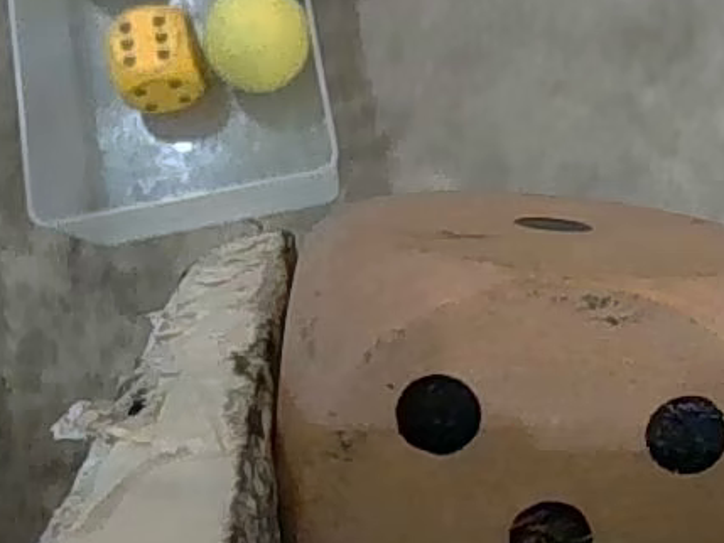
Point 512,93 lies at roughly 69.1 centimeters from the camera.
Point 184,48 sits 67.3 centimeters from the camera.
The distance between the lens and point 198,154 is 70.5 centimeters.
The Euclidean distance from point 184,48 to point 9,473 measures 27.8 centimeters.
The estimated distance from point 198,154 to point 512,93 is 20.2 centimeters.
Point 643,161 is at a depth of 66.9 centimeters.
Point 9,473 sits 66.9 centimeters from the camera.
